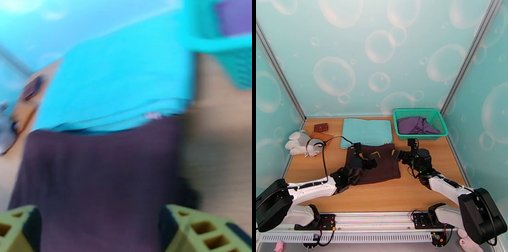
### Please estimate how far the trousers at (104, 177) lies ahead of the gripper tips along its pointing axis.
around 11.2 cm

